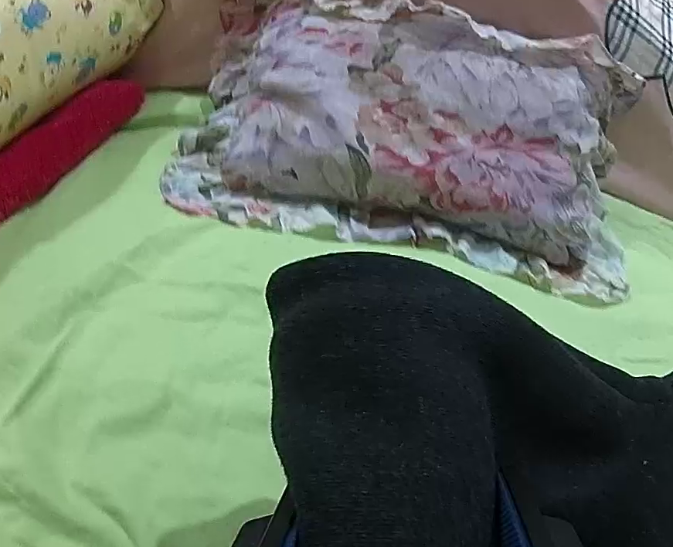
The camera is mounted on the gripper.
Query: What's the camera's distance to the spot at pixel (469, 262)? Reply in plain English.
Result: Estimated at 41.6 cm.
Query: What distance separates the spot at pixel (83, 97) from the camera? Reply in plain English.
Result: Roughly 45.0 cm from the viewpoint.
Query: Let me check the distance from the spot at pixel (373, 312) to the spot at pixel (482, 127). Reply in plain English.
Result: Roughly 34.2 cm in a straight line.
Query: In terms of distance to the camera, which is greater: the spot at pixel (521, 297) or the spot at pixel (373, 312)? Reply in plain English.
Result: The spot at pixel (521, 297) sits farther back.
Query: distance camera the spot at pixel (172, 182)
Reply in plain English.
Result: It's roughly 44.0 cm from the lens.
